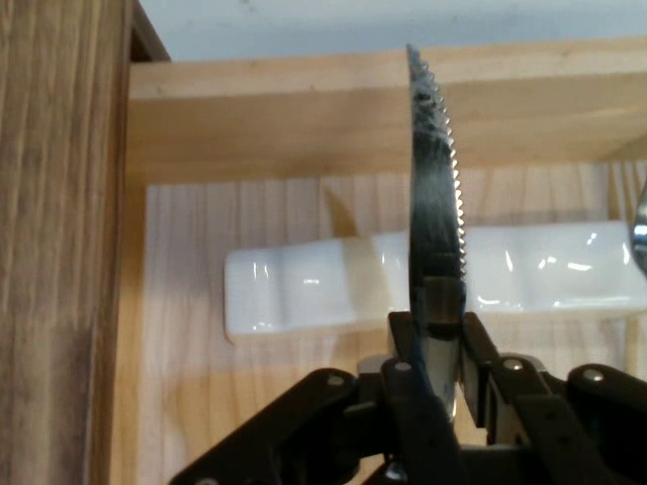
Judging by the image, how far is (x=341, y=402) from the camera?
0.13m

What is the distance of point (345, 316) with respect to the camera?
0.27 m

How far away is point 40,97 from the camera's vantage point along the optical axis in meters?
0.20

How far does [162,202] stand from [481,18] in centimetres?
21.0

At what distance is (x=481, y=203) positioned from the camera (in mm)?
300

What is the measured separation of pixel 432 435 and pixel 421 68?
11.2 cm

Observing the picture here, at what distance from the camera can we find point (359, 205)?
0.30 metres

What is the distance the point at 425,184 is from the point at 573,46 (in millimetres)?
99

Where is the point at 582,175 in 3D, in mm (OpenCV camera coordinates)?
(126, -33, 301)

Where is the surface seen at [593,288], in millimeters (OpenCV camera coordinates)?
(117, 20, 268)

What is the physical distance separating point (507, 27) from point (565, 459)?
310 millimetres

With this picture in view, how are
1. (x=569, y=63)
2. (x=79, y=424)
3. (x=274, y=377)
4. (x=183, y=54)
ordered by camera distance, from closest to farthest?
(x=79, y=424), (x=569, y=63), (x=274, y=377), (x=183, y=54)

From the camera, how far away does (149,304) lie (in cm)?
29.8

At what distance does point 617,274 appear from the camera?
0.27 metres

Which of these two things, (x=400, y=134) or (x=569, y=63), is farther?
(x=400, y=134)

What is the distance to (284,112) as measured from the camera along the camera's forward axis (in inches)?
9.29

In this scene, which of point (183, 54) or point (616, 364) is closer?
point (616, 364)
